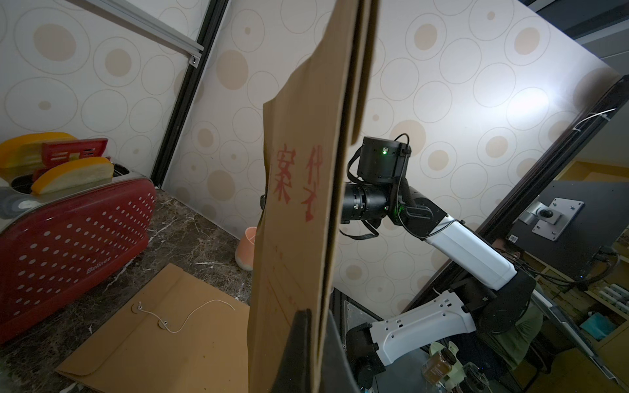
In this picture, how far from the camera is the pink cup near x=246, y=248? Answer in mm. About 623 millimeters.
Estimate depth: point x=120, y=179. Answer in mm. About 384 millimeters.
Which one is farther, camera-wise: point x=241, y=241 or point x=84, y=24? Point x=241, y=241.
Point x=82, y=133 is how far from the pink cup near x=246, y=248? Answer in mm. About 452 millimeters.
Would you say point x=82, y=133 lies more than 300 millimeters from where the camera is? Yep.
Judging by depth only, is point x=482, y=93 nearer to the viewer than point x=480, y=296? Nope.
